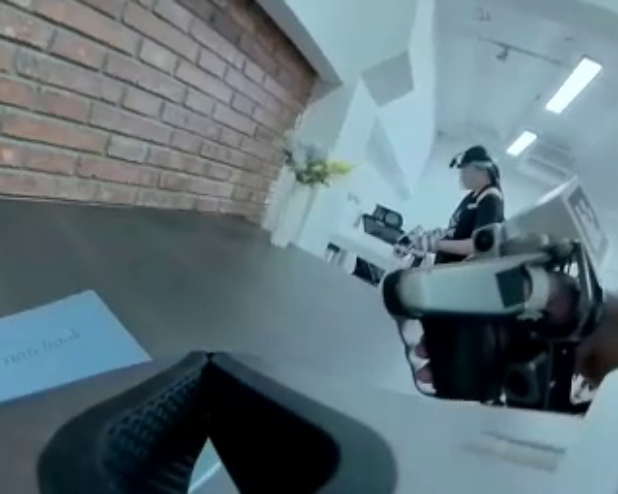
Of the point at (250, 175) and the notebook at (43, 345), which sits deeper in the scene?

The more distant is the point at (250, 175).

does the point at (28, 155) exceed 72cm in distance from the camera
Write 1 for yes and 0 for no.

0

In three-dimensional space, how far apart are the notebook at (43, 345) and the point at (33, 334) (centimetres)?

My estimate is 1.9cm.

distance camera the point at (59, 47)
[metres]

Looks like 0.323m.

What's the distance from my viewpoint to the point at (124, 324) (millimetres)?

Roughly 284mm.

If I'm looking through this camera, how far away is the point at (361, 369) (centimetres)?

That's 46.1cm.

